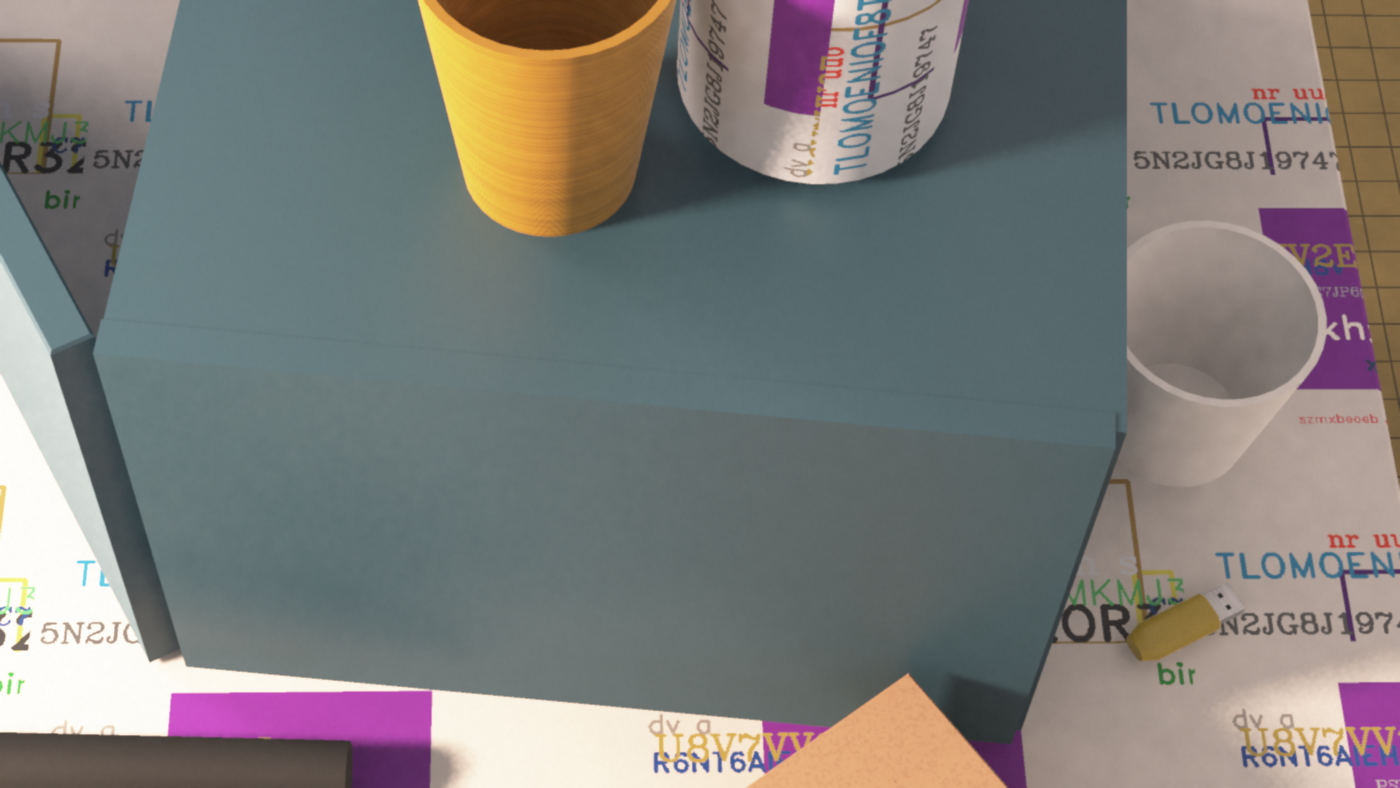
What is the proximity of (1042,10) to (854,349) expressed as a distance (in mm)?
146

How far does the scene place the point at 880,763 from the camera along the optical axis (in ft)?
2.876

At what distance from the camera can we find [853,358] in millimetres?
779

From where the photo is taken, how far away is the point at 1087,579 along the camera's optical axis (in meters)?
0.985

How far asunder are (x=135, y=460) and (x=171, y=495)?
23mm

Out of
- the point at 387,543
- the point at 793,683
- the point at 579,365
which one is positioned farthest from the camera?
the point at 793,683

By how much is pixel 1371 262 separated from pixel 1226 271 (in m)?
0.872

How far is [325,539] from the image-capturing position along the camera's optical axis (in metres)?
0.857

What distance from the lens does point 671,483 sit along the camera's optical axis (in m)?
0.806

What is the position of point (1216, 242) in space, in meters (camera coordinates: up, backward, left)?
(0.056, -0.978, -0.192)

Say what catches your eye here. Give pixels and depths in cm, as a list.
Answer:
- cup (1211, 344): 101.8 cm

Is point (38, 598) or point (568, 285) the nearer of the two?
point (568, 285)

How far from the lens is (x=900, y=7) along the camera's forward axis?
738 mm

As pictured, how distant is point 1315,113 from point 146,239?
0.531 m

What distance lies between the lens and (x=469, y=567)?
866 millimetres

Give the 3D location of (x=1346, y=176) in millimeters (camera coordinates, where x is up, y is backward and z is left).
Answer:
(153, -1854, -455)

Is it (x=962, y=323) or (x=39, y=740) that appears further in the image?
(x=39, y=740)

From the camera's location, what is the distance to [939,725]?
88.5cm
